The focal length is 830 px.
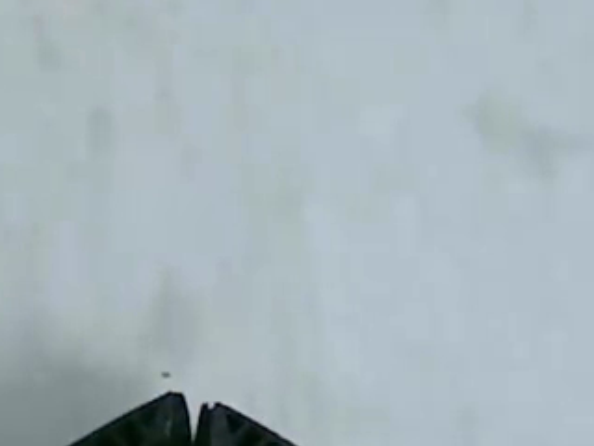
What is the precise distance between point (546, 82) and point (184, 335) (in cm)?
9.2

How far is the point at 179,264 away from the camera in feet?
0.508

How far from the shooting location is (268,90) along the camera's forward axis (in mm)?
165

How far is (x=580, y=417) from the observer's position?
18.2cm

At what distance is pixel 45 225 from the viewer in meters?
0.148

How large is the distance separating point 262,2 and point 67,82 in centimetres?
4.1

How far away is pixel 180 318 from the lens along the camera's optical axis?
0.504 ft

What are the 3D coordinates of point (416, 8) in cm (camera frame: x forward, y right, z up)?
(17.5, 2.4, 4.3)

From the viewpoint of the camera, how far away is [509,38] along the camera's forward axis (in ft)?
0.591

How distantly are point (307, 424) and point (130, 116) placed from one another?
0.221 feet

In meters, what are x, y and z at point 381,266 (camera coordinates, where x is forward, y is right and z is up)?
(0.168, 0.017, -0.009)

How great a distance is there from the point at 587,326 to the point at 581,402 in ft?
0.054

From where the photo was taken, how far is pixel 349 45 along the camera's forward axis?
0.559 ft

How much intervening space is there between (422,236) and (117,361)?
6.6cm

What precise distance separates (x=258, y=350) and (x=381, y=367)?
0.025 metres

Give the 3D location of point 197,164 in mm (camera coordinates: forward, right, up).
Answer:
(158, -19, 11)

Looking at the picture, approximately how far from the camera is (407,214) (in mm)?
171

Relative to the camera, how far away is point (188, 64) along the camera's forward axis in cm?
16.0
